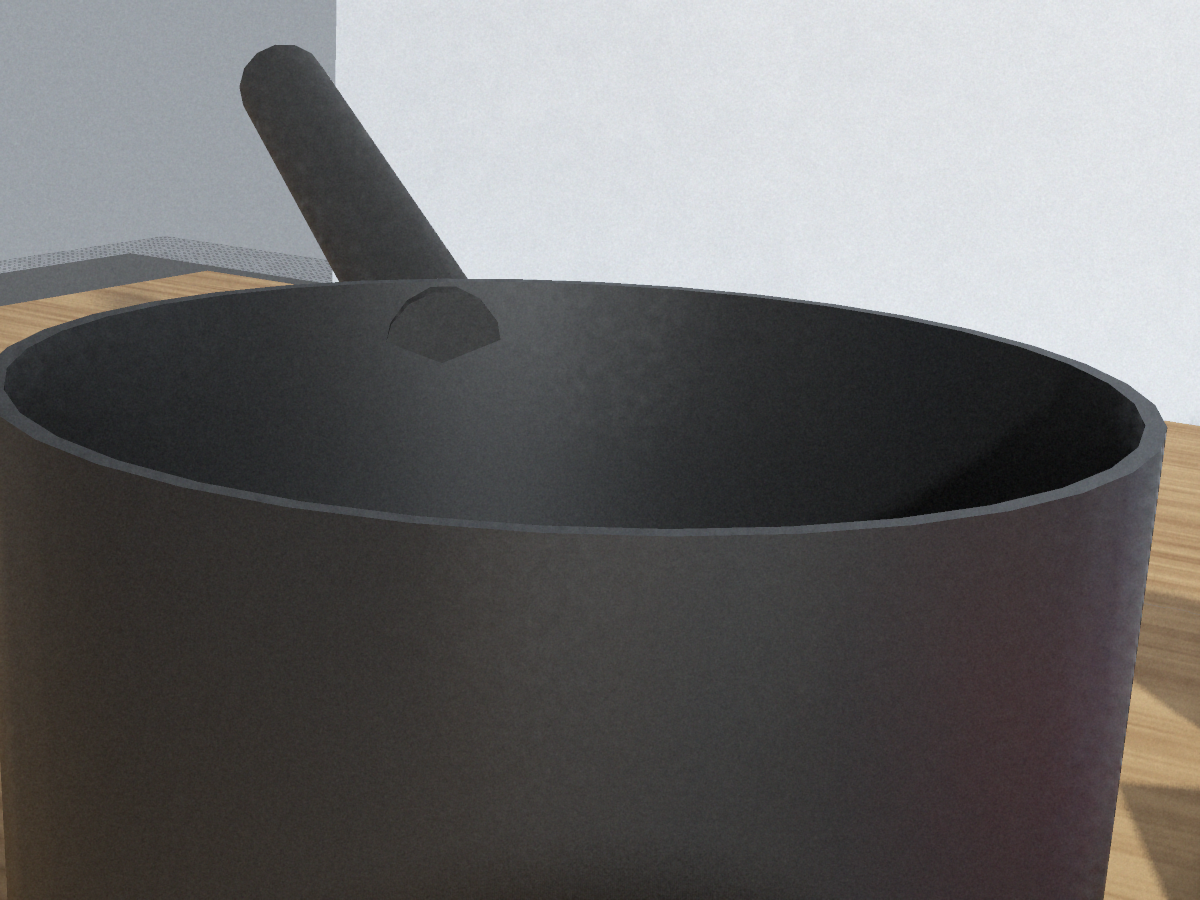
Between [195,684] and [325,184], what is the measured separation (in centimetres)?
21.7

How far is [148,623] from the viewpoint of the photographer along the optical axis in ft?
0.878

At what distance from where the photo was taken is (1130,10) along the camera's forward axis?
2.774 feet

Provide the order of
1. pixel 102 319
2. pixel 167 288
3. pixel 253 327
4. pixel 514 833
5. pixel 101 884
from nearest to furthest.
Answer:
1. pixel 514 833
2. pixel 101 884
3. pixel 102 319
4. pixel 253 327
5. pixel 167 288

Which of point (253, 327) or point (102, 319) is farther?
point (253, 327)

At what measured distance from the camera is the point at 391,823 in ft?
0.849

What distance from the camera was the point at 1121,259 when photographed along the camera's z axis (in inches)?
34.06

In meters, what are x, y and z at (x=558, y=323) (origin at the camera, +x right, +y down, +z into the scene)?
(-0.008, -0.023, 0.410)

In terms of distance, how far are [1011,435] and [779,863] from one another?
0.129 meters

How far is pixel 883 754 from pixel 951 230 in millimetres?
657

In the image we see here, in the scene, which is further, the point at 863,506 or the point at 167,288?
the point at 167,288

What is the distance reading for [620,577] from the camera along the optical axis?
0.817ft

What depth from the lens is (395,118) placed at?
3.388ft

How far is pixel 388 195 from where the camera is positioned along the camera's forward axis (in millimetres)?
450

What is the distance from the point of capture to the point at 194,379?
38.0 centimetres

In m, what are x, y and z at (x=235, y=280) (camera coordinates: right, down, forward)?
(-0.155, -0.072, 0.951)
